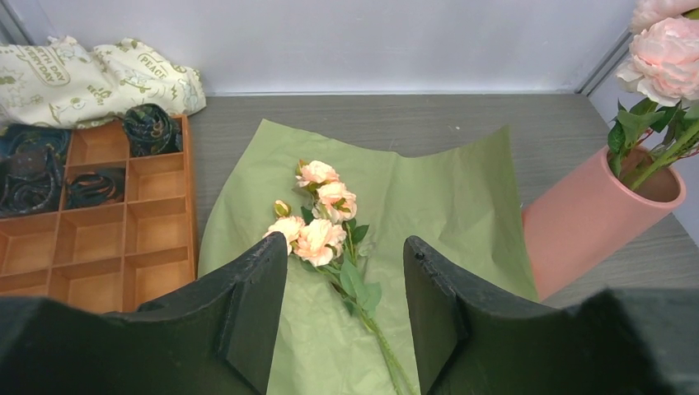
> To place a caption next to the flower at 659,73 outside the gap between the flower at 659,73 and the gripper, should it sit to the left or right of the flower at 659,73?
Right.
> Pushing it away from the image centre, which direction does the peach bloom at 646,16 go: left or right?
Right.
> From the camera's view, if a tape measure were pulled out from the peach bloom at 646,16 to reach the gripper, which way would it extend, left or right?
Left.
